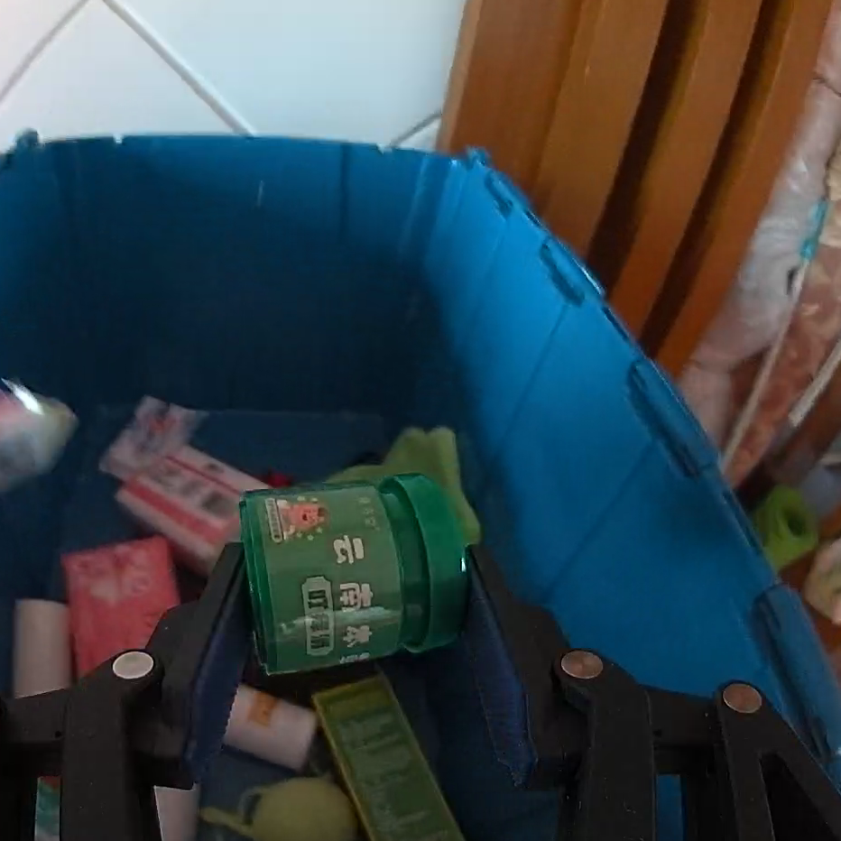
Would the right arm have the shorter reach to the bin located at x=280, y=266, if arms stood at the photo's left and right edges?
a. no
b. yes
a
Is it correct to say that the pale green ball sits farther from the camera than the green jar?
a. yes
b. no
a
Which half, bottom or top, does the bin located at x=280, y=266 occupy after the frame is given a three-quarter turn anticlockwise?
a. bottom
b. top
b
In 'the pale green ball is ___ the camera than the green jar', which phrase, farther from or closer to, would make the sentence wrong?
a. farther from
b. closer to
b
